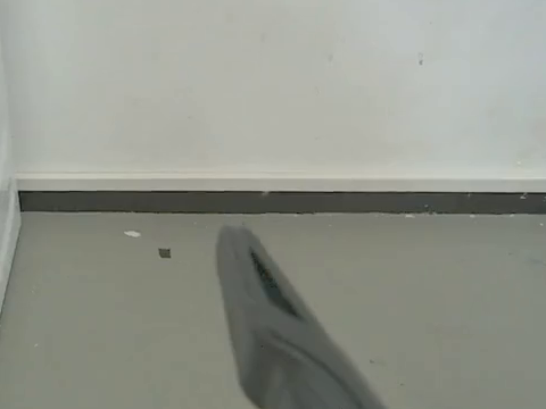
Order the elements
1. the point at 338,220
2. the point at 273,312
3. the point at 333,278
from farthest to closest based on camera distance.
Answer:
the point at 338,220
the point at 333,278
the point at 273,312

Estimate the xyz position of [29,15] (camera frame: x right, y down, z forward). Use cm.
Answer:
(-30.8, -25.0, 67.7)

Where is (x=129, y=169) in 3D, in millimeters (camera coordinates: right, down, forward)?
(-213, -54, 834)

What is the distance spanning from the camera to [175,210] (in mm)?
884

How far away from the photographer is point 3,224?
676 mm

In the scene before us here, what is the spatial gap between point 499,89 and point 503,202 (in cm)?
19.4

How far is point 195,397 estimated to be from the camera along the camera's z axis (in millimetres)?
629

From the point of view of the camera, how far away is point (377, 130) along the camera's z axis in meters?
0.89

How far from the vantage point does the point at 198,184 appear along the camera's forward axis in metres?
0.86

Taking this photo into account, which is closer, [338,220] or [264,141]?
[264,141]

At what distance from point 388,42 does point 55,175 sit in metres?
0.50

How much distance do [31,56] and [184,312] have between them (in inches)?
15.86

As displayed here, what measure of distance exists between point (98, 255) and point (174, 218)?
0.487 ft

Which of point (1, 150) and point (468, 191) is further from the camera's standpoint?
point (468, 191)

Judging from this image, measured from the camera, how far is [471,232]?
0.98 metres

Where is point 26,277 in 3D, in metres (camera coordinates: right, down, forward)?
(-0.331, 0.102, 0.718)

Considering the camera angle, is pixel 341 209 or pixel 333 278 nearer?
pixel 333 278

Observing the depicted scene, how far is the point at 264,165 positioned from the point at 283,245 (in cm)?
12.4

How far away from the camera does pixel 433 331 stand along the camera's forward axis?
78.8 cm

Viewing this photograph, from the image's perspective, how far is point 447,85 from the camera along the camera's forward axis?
0.88 meters

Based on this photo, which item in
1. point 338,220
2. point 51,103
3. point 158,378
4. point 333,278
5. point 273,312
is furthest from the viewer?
point 338,220

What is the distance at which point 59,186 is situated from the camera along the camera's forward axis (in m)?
0.81

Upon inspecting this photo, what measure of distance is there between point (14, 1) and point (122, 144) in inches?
9.88
